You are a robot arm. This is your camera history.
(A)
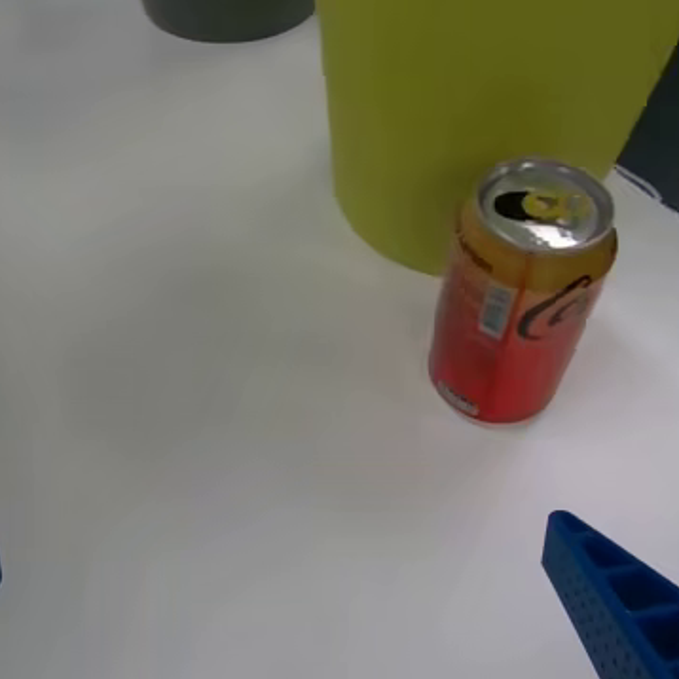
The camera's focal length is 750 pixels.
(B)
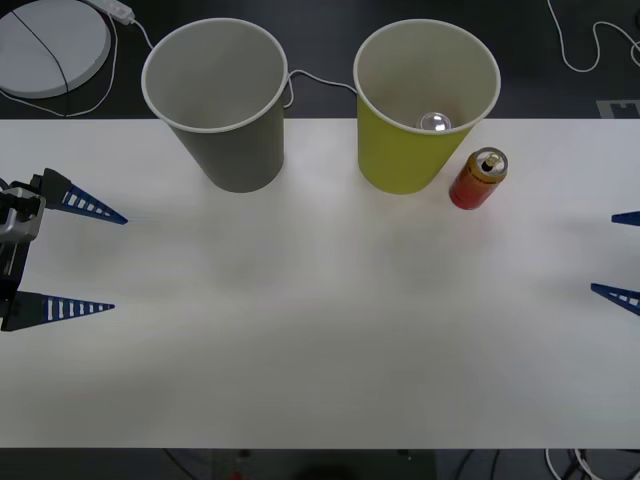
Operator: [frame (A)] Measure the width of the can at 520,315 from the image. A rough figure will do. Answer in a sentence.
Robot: A grasp on the can at 520,315 requires a jaw opening of about 6 centimeters.
